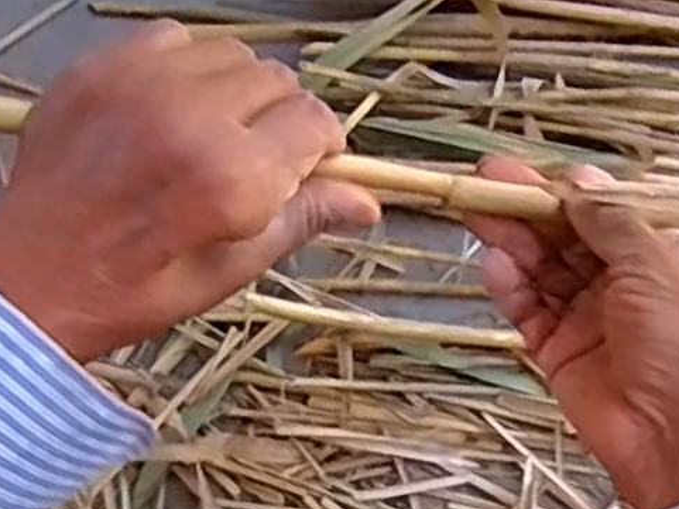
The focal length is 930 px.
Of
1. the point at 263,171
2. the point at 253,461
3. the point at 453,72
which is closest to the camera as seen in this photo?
the point at 263,171

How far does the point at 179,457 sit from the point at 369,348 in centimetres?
19.4

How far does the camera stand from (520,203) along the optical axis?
0.377 meters

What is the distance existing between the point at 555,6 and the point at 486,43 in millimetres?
77

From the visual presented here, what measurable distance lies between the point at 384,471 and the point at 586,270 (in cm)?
47.2

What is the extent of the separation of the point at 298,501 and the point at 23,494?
517mm

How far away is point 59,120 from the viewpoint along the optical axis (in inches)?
11.92

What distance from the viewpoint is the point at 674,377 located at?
0.312 metres

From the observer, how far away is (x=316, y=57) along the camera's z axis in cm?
90.8

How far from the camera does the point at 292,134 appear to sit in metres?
0.303

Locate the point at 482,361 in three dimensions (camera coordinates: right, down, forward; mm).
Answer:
(130, 97, 828)

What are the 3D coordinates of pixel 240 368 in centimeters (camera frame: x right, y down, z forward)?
(-8.9, 10.5, 84.8)

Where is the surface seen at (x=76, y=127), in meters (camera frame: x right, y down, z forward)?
(-0.081, -0.039, 0.300)

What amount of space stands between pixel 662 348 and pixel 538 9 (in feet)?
2.149

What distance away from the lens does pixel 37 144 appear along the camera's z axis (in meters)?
0.307

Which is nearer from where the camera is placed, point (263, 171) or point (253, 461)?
point (263, 171)

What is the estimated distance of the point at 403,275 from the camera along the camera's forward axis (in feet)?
2.893

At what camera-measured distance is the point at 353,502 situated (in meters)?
0.803

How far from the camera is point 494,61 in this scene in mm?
902

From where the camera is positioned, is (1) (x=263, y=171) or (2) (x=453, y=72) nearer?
(1) (x=263, y=171)

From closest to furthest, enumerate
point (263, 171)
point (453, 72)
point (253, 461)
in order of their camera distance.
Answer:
1. point (263, 171)
2. point (253, 461)
3. point (453, 72)

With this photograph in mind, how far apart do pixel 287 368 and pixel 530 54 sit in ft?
1.244
